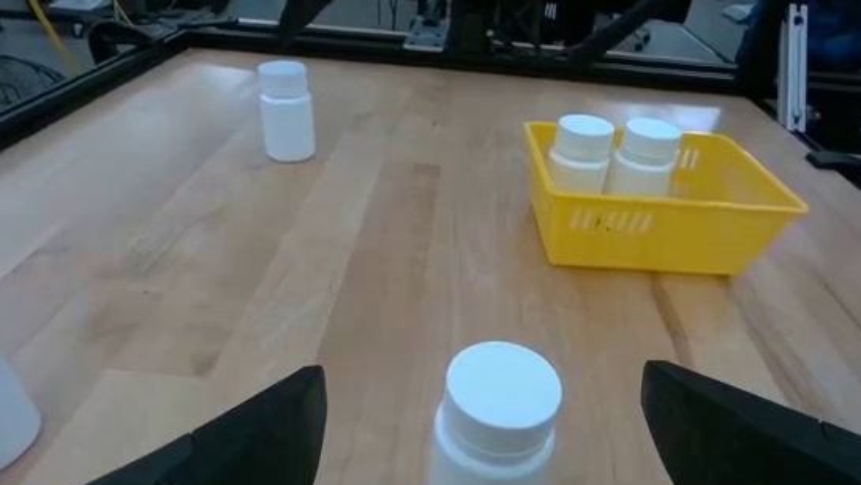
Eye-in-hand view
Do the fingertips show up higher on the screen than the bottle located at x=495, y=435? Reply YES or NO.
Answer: YES
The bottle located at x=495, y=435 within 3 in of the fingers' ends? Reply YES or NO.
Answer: YES
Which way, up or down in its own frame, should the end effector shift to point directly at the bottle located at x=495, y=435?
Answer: down
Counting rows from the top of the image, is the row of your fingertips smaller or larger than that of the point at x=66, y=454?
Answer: smaller
